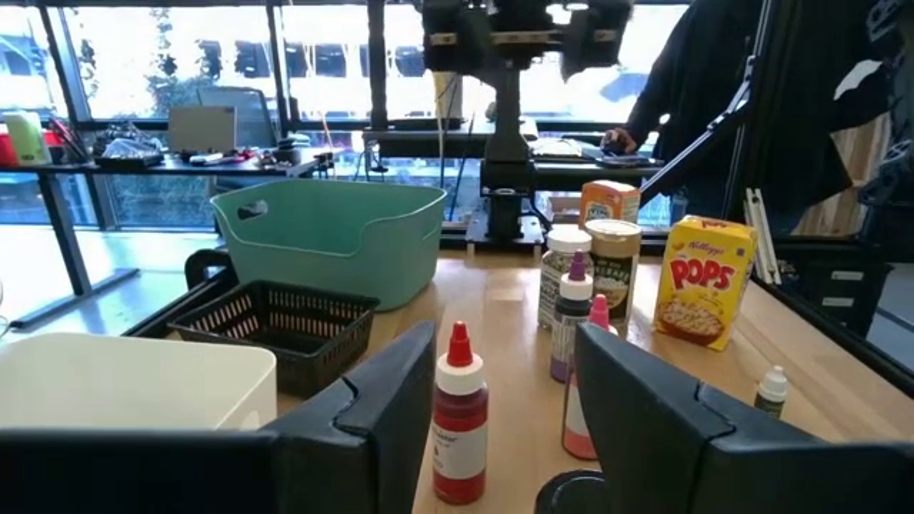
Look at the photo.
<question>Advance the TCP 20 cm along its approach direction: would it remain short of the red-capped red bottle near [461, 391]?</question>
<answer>nope</answer>
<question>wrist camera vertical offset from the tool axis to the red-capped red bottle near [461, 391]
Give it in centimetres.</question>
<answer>10.5 cm down</answer>
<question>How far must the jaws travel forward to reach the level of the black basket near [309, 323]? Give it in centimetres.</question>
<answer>~33.5 cm</answer>
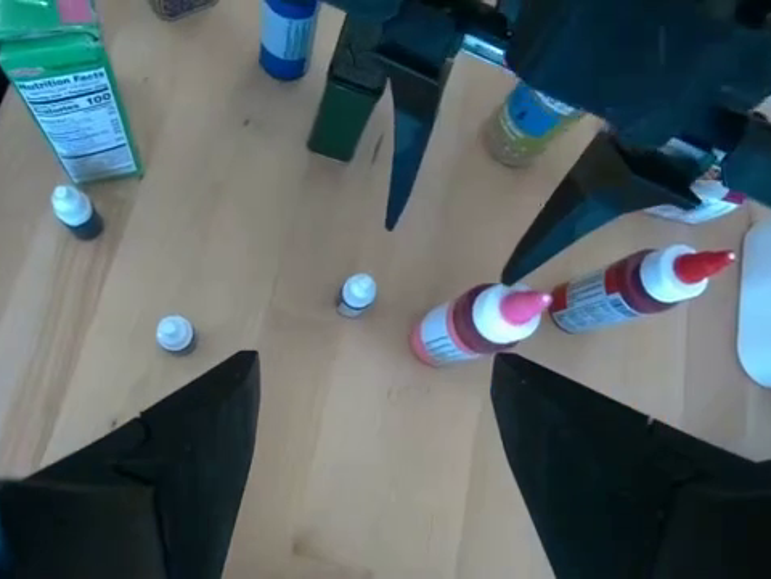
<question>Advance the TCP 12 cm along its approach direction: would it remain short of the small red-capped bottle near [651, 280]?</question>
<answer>yep</answer>
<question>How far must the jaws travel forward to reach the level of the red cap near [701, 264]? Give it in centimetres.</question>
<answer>~13.8 cm</answer>
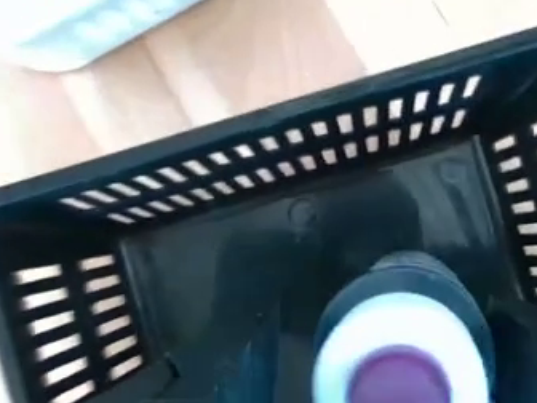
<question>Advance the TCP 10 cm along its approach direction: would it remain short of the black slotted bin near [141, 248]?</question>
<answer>nope</answer>
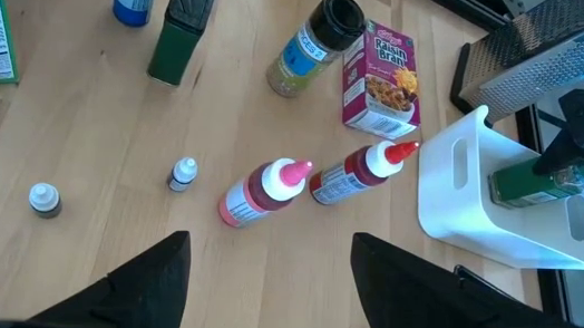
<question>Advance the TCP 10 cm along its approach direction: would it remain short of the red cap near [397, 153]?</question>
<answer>yep</answer>
